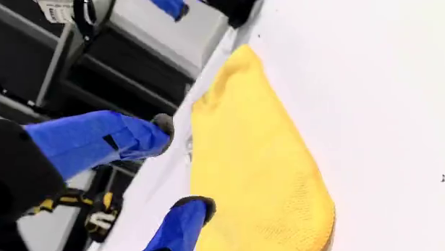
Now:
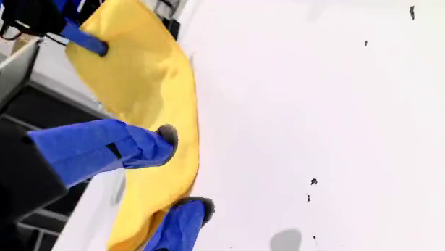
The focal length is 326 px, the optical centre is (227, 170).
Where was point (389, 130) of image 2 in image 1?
out of view
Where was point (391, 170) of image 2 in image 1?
out of view
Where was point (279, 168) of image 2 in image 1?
[393, 146]
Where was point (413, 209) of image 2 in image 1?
out of view
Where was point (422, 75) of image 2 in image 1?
out of view
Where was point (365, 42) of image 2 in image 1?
out of view
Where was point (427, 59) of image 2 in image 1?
out of view
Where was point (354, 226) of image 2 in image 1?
out of view
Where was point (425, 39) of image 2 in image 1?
out of view
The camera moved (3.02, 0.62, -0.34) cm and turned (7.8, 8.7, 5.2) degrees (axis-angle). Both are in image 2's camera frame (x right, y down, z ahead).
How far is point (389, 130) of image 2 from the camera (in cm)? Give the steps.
Same point in image 1: out of view, so can't triangulate
Depth: about 14.1 cm
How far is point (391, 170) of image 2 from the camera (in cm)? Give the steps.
Same point in image 1: out of view, so can't triangulate
Depth: about 13.3 cm
